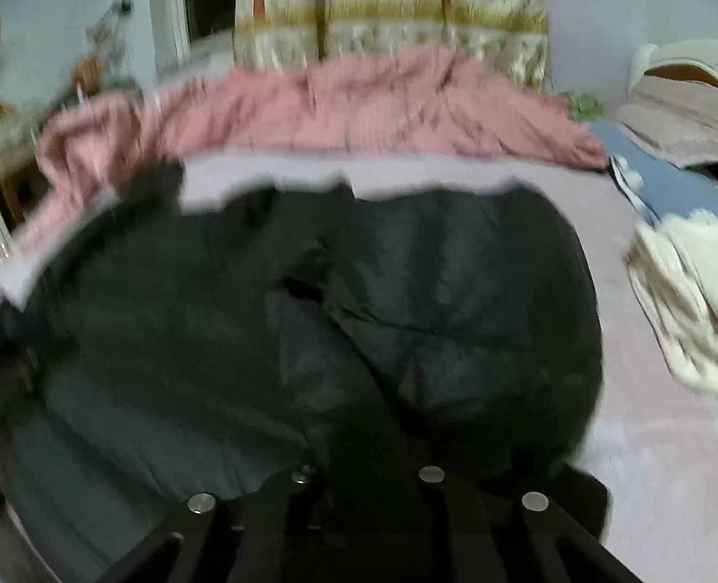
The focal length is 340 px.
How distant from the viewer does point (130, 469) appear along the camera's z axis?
0.135m

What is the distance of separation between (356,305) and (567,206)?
37.9 centimetres

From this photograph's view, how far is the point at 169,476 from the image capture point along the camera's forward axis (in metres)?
0.134

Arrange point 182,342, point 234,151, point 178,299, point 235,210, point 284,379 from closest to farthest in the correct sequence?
1. point 284,379
2. point 182,342
3. point 178,299
4. point 235,210
5. point 234,151

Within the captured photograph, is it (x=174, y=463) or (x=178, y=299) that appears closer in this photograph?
(x=174, y=463)

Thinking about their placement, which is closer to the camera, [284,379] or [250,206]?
[284,379]

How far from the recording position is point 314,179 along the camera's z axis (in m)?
0.496

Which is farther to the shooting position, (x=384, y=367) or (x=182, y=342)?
(x=182, y=342)

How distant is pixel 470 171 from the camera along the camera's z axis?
48.8 cm

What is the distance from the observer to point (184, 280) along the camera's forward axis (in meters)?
0.275

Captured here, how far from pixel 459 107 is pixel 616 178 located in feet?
1.103

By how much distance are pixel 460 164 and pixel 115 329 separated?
1.727 ft

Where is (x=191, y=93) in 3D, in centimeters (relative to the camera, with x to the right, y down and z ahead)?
(-50.3, -61.1, 78.7)

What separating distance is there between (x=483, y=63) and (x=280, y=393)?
3.087ft

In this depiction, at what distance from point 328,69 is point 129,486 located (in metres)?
0.892

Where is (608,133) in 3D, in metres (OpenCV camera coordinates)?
(0.571, -0.388, 0.554)

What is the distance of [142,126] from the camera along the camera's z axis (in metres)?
0.596

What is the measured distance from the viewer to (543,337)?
158 mm

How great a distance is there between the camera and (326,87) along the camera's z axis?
695 millimetres

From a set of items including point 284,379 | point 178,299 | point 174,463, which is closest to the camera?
point 174,463

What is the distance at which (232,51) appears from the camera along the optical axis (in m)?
1.171

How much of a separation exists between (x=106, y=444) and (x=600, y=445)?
0.299 metres

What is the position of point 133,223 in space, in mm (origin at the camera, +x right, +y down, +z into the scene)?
(-319, -104, 391)
